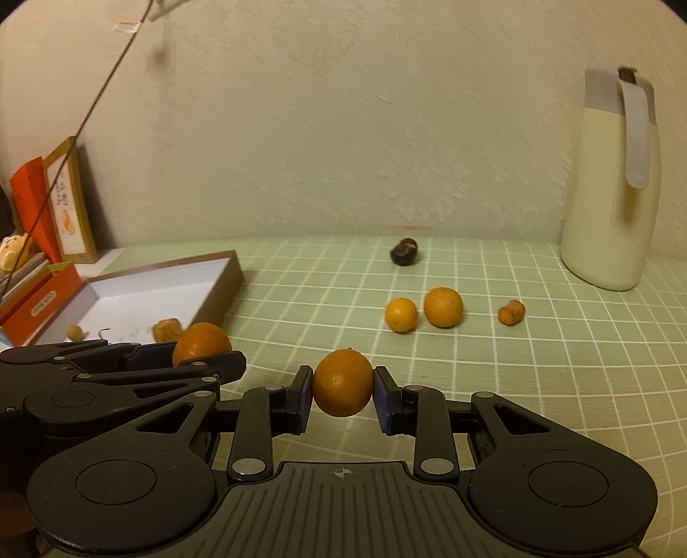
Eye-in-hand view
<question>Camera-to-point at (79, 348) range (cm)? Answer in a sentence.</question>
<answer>The point at (79, 348) sits about 14.8 cm away.</answer>
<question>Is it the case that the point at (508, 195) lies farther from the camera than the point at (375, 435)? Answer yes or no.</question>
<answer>yes</answer>
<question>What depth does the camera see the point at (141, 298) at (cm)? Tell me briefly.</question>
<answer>Roughly 44.2 cm from the viewpoint.</answer>
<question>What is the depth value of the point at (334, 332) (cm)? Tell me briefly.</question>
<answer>Roughly 32.6 cm from the viewpoint.</answer>
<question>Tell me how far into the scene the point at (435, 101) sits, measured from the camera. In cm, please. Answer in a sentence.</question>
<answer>It's roughly 37.4 cm from the lens.</answer>
